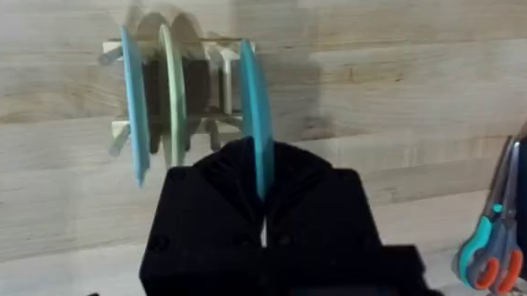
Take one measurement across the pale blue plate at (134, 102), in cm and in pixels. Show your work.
Physical size ≈ 9.7 cm
Edge pixels: (130, 35), (143, 179)
Size in the image = sqrt((143 - 130)^2 + (179 - 35)^2) = 145 px
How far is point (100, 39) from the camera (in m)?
0.287
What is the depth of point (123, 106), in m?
0.306
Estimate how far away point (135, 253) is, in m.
0.351
